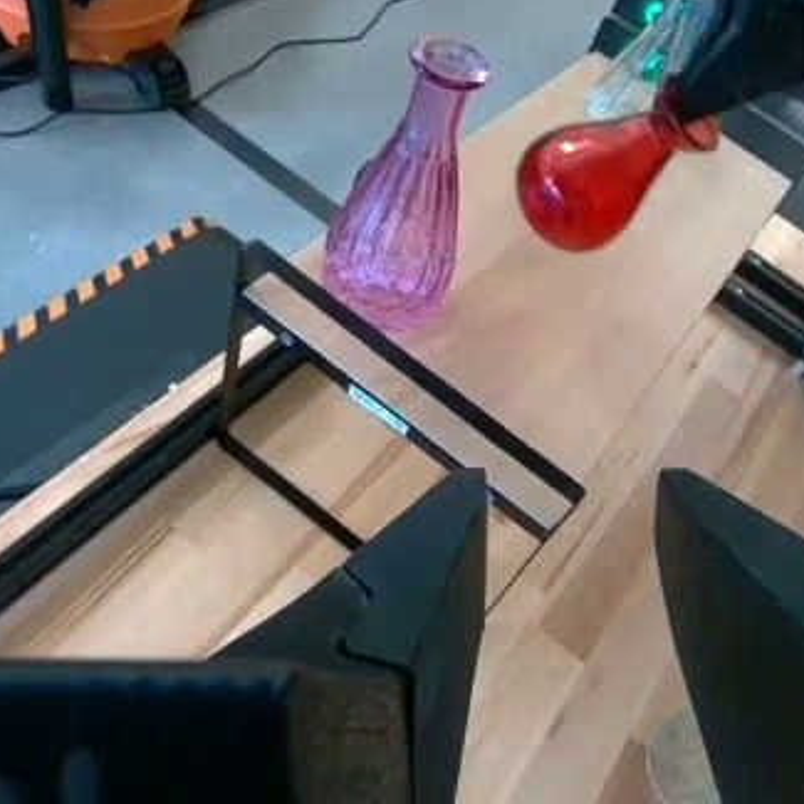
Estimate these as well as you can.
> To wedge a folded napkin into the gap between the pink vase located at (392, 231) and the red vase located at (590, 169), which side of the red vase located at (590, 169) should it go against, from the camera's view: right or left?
Left.
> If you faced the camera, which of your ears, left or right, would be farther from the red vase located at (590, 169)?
Right.
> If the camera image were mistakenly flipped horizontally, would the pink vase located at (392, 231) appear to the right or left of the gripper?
Right.
